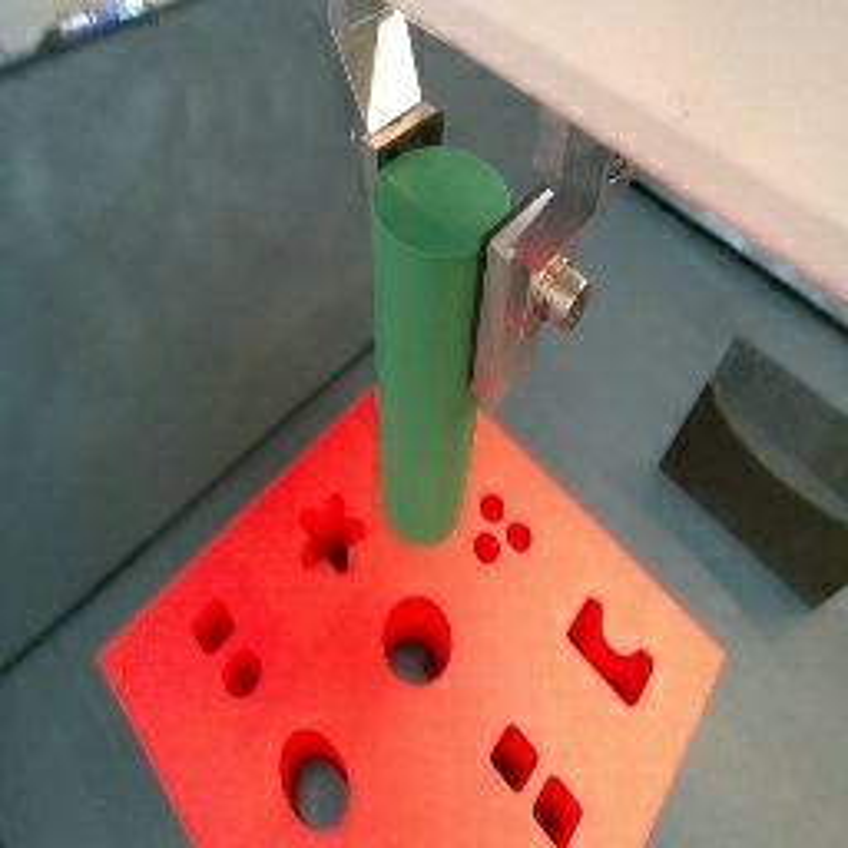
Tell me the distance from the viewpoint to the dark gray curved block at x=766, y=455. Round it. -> The dark gray curved block at x=766, y=455 sits 39 cm from the camera.
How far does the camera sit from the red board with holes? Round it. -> Looking through the camera, the red board with holes is about 26 cm away.
